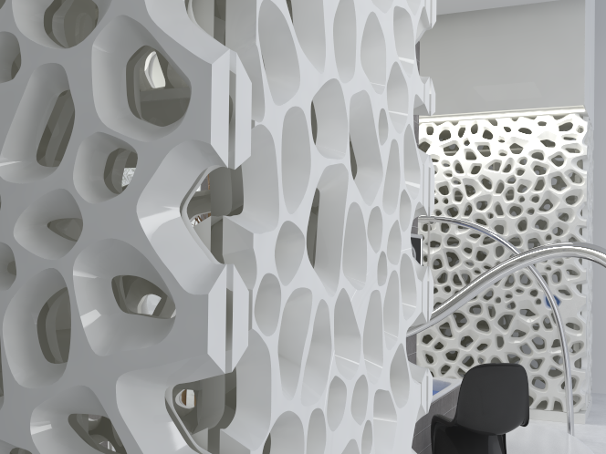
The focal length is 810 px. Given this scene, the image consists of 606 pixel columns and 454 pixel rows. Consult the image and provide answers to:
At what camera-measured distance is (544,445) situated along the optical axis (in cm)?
647

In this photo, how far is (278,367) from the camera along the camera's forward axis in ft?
4.09

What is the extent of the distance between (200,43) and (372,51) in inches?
30.0

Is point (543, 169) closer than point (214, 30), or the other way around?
point (214, 30)

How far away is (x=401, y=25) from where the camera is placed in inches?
78.4

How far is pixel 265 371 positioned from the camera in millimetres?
1219

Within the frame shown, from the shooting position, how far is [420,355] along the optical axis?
29.0 ft

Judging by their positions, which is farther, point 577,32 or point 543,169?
point 543,169

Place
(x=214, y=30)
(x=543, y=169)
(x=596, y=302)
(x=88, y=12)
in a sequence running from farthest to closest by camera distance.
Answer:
(x=596, y=302)
(x=543, y=169)
(x=88, y=12)
(x=214, y=30)

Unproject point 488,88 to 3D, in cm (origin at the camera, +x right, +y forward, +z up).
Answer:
(185, 830, 138)

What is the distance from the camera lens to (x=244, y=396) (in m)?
1.22

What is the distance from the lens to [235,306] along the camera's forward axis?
1114mm

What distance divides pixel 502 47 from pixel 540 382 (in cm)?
451

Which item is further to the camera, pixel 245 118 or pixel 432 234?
pixel 432 234

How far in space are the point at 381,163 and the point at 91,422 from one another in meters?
1.36

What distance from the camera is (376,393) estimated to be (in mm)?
1800

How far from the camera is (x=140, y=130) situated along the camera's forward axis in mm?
1120

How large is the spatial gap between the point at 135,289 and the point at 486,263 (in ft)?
21.8

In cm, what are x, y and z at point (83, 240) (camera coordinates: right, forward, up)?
(-31, 112, -2)

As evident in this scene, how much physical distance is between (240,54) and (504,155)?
8.37 meters

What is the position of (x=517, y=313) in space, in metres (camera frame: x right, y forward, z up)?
(2.20, 8.48, -0.89)

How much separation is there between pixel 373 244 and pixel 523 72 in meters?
6.92

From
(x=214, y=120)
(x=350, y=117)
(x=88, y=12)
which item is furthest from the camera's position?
(x=88, y=12)
